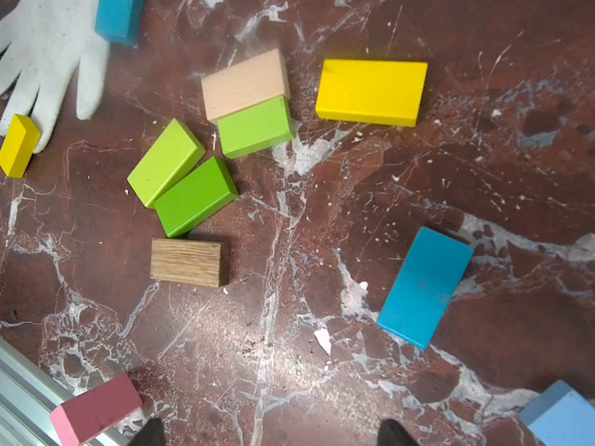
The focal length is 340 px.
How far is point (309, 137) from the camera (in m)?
0.228
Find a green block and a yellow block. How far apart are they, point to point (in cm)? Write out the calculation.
Green block: pixel (176, 150), depth: about 24.7 cm
Yellow block: pixel (368, 91), depth: about 20.1 cm
Offset in the image plane: about 13.0 cm
Depth offset = 24.7 - 20.1 = 4.6 cm
Distance = sqrt(offset in the image plane^2 + depth offset^2) = sqrt(13.0^2 + 4.6^2) = 13.8 cm
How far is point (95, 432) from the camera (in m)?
0.233
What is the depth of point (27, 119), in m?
0.306
